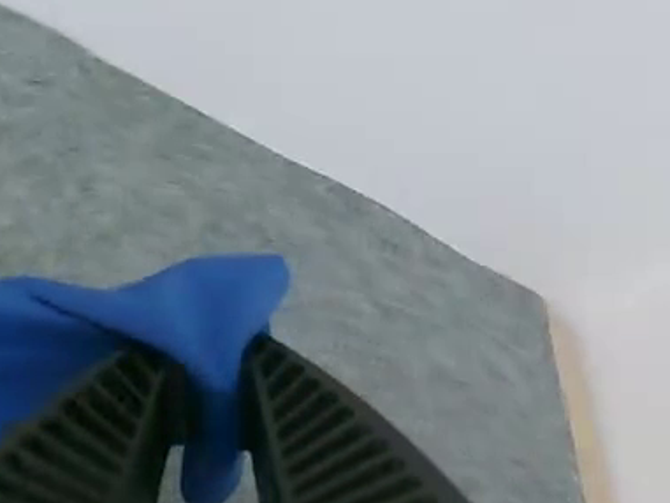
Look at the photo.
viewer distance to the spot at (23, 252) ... 337 millimetres
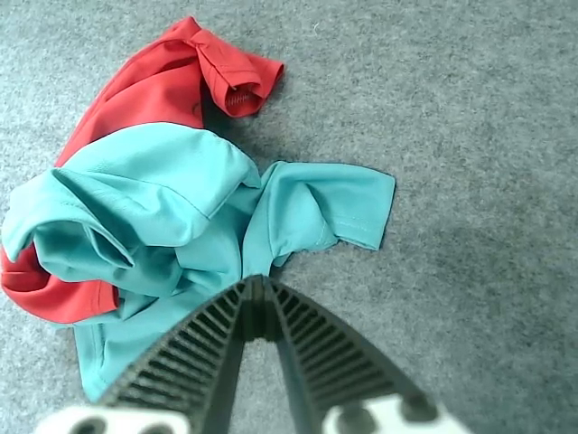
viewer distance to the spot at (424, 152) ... 301 millimetres
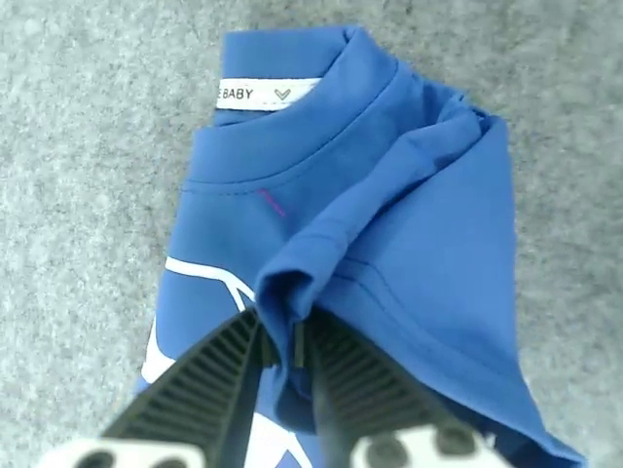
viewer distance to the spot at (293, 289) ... 117 millimetres
